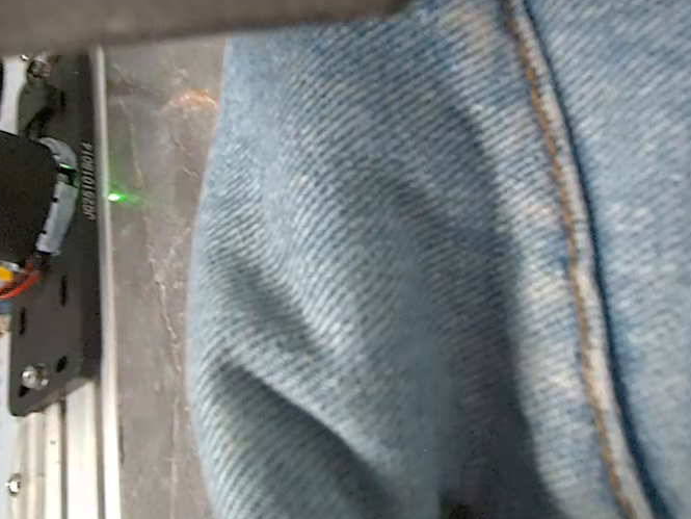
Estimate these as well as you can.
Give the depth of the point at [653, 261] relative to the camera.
roughly 8.0 cm

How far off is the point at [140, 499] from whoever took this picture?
roughly 29.8 cm

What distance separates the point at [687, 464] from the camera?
roughly 8.5 cm

